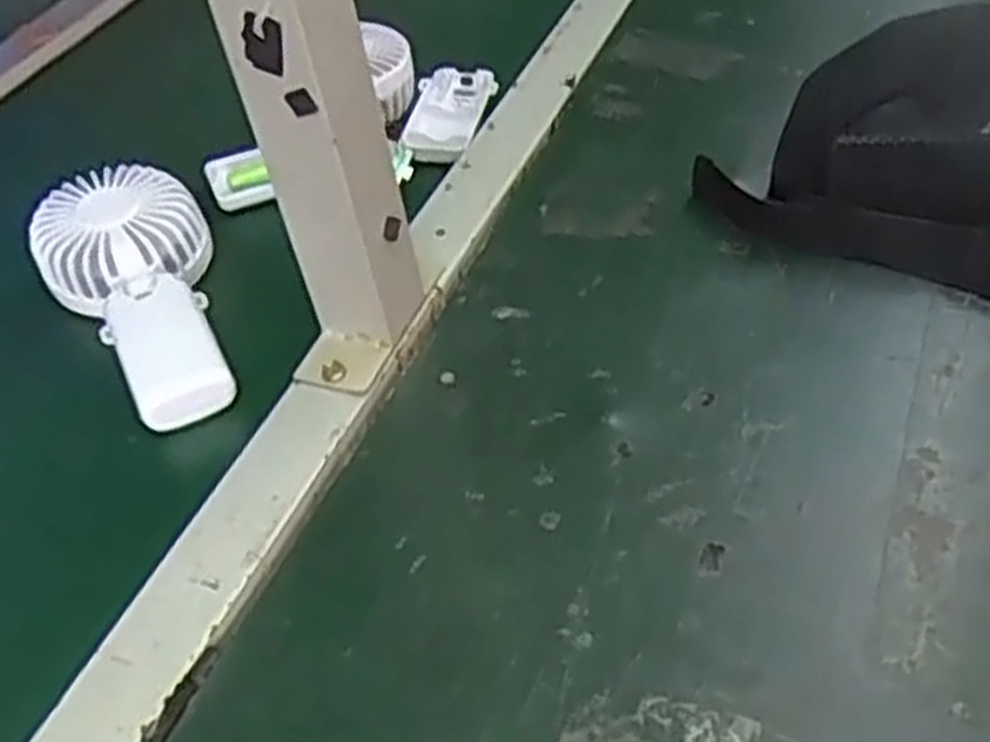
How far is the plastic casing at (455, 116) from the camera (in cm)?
67.1
